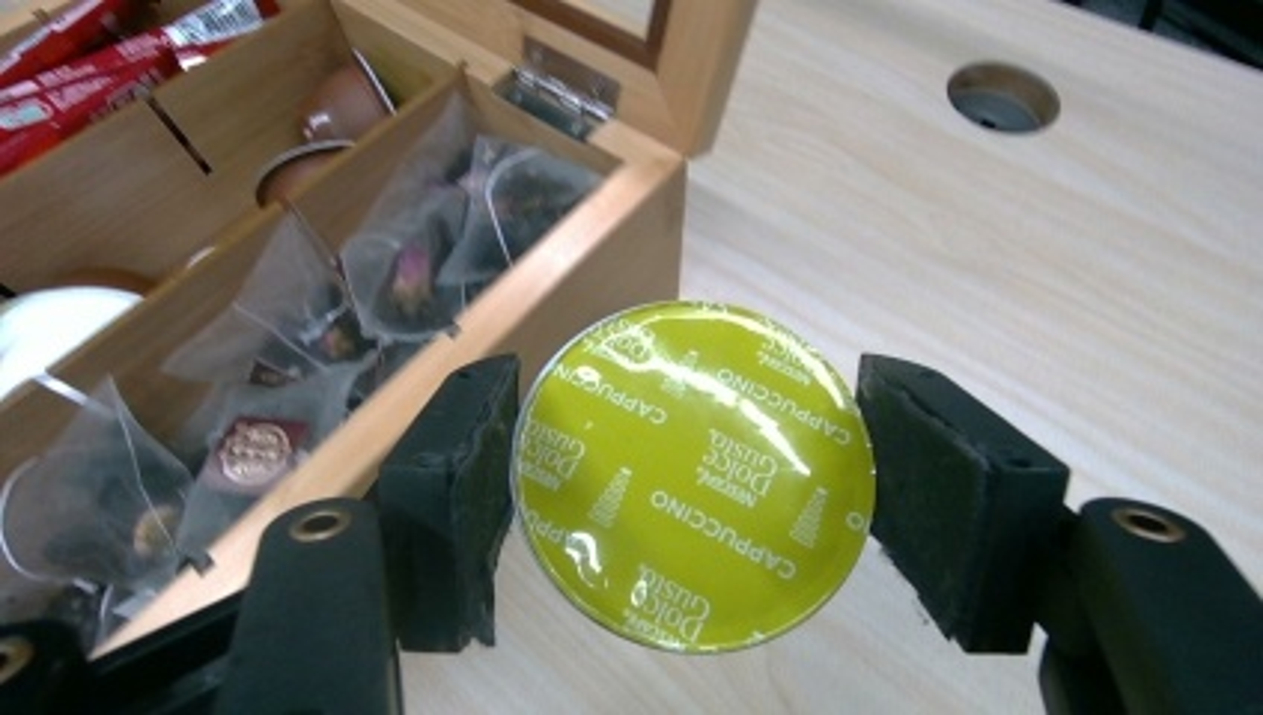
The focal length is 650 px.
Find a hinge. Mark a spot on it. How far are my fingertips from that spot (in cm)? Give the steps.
Where the fingertips would meet: pixel (681, 394), depth ≈ 11.2 cm
Hinge: pixel (555, 87), depth ≈ 19.6 cm
Ahead = object depth − fingertip depth = 19.6 − 11.2 = 8.4 cm
Right of the fingertips ≈ -3.1 cm
Down from the fingertips ≈ -8.8 cm
Straight-line distance = √(ahead² + right² + down²) = √(8.4² + (-3.1)² + (-8.8)²) = 12.6 cm
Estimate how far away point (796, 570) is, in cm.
8.2
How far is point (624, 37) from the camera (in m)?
0.180
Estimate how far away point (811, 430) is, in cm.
8.6
